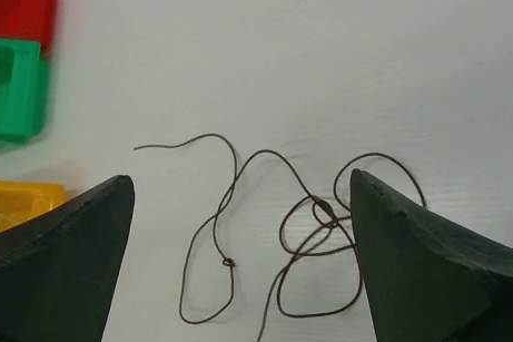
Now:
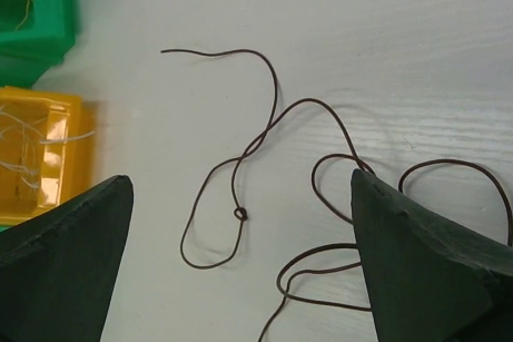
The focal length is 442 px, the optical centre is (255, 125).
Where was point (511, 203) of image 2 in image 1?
hidden
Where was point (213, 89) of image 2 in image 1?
[180, 171]
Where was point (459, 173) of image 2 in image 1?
hidden
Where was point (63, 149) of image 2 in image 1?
hidden
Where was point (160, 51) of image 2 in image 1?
[130, 145]
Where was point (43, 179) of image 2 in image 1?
hidden
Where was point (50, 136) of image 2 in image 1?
hidden
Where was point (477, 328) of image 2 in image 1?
on the gripper
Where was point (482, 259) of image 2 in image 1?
on the gripper
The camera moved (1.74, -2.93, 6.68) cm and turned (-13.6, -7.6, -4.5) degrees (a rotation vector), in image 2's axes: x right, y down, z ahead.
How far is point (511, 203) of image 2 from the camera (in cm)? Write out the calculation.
In image 1: hidden, so can't triangulate
Depth by eye ≈ 18.4 cm
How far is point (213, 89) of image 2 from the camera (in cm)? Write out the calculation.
In image 1: (180, 171)
Lens distortion: small
With the camera's turn undone = (180, 171) rotated by (13.6, 7.6, 4.5) degrees = (240, 62)
Disparity in x = 240 − 213 = 27 px
Pixels from centre = 240 − 255 = -15 px
Depth = (focal length × move right − pixels from centre × move ahead) ÷ disparity = (442 × 1.74 − (-15) × 6.68) ÷ 27 = (769.08 − (-100.2)) ÷ 27 = 869.28 ÷ 27 = 32.2 cm
